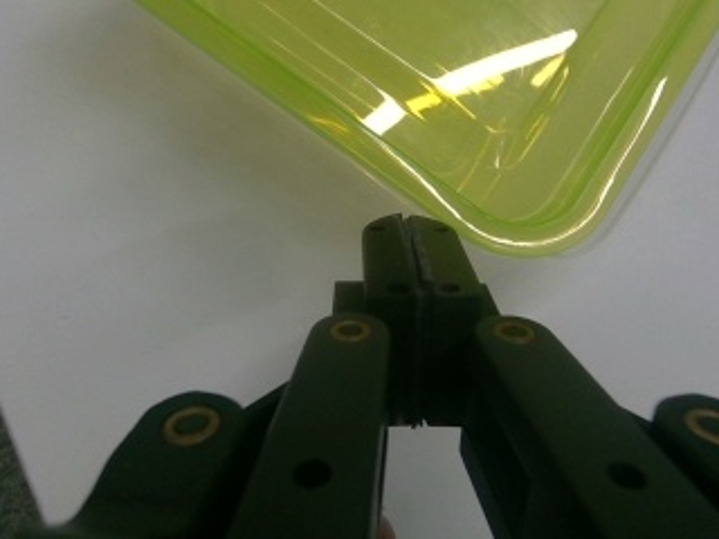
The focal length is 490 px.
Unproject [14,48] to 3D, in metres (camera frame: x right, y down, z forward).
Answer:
(-0.102, -0.066, 0.146)

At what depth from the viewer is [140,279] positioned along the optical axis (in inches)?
5.56

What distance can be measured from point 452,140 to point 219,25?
0.272ft

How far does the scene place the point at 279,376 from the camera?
0.142 m

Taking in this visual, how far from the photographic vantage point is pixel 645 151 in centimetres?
16.7

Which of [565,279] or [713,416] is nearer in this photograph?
[713,416]

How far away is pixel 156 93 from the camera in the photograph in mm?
149

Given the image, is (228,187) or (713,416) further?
(228,187)

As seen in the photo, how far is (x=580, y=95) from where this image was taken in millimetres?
168

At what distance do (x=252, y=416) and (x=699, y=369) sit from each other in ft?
0.508

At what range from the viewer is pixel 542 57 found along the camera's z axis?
16.8cm

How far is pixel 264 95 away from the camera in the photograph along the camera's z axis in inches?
6.09

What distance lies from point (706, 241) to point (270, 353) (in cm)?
15.0

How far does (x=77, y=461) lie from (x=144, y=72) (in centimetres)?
11.4

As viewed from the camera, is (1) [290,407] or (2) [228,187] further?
(2) [228,187]

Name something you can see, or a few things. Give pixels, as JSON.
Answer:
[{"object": "yellow-green clear container", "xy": [479, 102]}]

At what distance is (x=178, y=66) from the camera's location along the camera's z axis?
15.2 cm

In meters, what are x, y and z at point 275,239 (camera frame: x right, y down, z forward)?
(-0.025, -0.009, 0.147)
